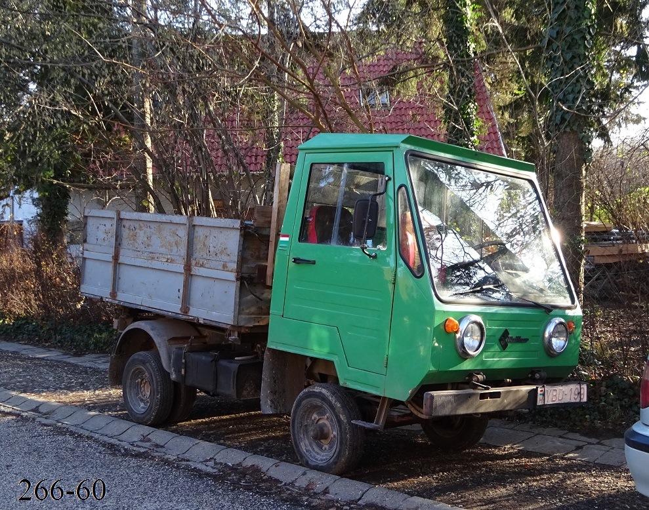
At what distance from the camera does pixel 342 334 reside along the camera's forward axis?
5359 mm

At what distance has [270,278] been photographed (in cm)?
604

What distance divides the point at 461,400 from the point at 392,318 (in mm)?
732

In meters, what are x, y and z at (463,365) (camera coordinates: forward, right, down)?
(4.87, 0.96, 0.76)

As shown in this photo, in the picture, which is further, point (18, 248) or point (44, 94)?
point (18, 248)

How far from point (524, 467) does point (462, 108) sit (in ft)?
20.3

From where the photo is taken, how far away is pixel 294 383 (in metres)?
6.06

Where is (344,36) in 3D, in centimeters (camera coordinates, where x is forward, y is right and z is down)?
(841, 24, -260)

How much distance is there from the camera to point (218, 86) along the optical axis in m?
9.85

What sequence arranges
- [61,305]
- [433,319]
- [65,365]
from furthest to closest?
[61,305], [65,365], [433,319]

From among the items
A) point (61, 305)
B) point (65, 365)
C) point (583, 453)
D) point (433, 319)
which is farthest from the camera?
point (61, 305)

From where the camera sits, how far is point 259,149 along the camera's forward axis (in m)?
10.7

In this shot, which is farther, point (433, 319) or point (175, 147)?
point (175, 147)

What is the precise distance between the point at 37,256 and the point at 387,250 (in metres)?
10.6

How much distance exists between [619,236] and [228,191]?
17.4 feet

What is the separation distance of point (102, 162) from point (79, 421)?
679cm

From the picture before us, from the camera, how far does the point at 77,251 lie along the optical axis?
45.7ft

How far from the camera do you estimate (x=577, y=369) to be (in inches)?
295

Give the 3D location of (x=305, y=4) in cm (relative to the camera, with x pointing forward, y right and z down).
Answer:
(878, -24, -311)

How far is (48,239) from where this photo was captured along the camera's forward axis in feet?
46.6

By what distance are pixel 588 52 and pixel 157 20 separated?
5438 millimetres

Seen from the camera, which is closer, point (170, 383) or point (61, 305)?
point (170, 383)

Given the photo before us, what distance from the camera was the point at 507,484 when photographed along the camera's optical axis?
5516 millimetres
